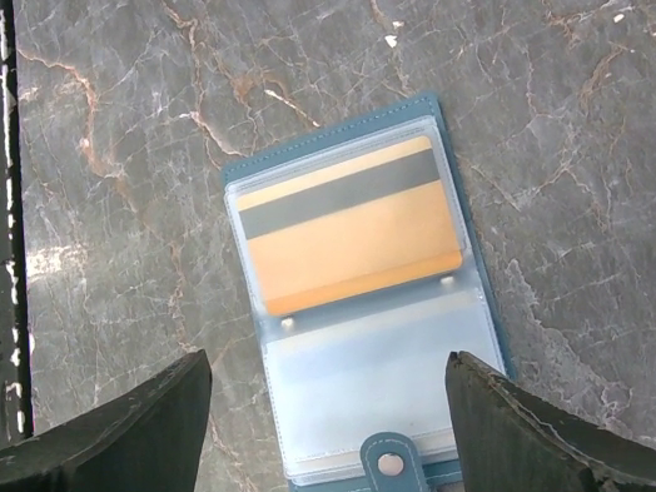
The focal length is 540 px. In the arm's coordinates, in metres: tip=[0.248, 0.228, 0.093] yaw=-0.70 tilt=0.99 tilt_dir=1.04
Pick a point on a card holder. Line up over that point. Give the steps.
Card holder: pixel (356, 240)
Going straight down, the gripper lands at: (373, 358)
Offset right in the image ≈ -0.007 m
Offset up in the image ≈ 0.048 m
Image right, in the arm's axes = (cos(yaw), sin(yaw)) = (cos(-0.70), sin(-0.70)) = (0.765, -0.644)
Image up, in the arm's axes = (-sin(yaw), cos(yaw)) = (0.644, 0.765)
Move = offset right × image right + offset up × image up = -0.007 × (0.765, -0.644) + 0.048 × (0.644, 0.765) = (0.026, 0.041) m
Target = tip + move = (0.248, 0.228) + (0.026, 0.041) = (0.274, 0.269) m
Distance to move = √(0.026² + 0.041²) = 0.049 m
Lined up before moving (within 0.02 m)? 0.049 ≥ 0.02, so no
